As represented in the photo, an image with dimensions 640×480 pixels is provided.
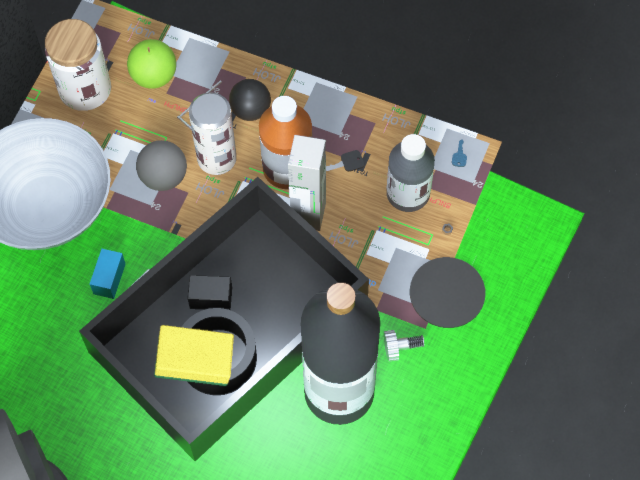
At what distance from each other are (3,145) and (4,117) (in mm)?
438

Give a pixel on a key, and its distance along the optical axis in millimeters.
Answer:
(459, 156), 1941 millimeters

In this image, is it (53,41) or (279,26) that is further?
(279,26)

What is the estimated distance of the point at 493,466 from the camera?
250.0 centimetres

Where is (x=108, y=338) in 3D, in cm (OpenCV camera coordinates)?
(-26.6, 12.4, 182.5)

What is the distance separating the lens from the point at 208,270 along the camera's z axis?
1.87 m

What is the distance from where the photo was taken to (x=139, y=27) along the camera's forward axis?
2.03 m

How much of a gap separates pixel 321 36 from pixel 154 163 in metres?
1.06

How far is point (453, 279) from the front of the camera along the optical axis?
6.119ft

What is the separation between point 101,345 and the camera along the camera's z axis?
1.75 m

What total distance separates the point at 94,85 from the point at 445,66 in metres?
1.07

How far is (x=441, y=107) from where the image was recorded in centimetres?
279.6

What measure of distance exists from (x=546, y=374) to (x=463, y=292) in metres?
0.76

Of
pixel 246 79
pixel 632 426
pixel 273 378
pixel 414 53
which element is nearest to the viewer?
pixel 273 378

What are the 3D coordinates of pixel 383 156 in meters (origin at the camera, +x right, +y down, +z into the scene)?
(0.085, -0.112, 1.945)

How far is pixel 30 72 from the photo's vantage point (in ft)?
7.69

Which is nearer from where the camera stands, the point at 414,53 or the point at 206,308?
the point at 206,308

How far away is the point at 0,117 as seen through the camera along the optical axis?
2316 millimetres
